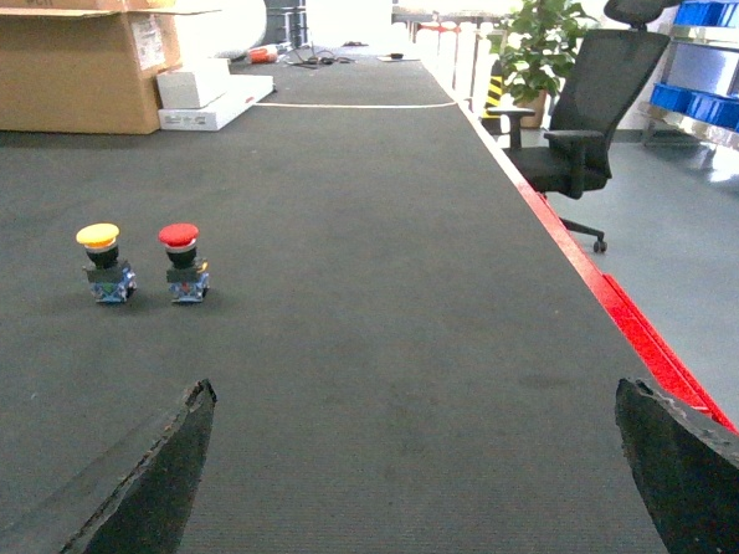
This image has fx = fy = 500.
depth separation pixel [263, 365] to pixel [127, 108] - 65.6 centimetres.
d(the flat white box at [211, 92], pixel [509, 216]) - 82.6 centimetres.
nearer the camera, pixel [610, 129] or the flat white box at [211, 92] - The flat white box at [211, 92].
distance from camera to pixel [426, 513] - 31.8 centimetres.
